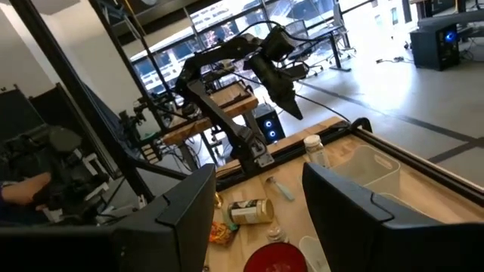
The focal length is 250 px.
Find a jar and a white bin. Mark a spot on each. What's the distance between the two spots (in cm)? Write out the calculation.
Jar: pixel (251, 211), depth: about 60.4 cm
White bin: pixel (372, 169), depth: about 60.4 cm
Gap in the image plane: about 31.5 cm
Depth gap = 60.4 - 60.4 = 0.0 cm
Distance = sqrt(gap in the image plane^2 + depth gap^2) = sqrt(31.5^2 + 0.0^2) = 31.5 cm
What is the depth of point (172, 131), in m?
1.921
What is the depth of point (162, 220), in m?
0.060
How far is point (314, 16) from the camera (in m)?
4.370
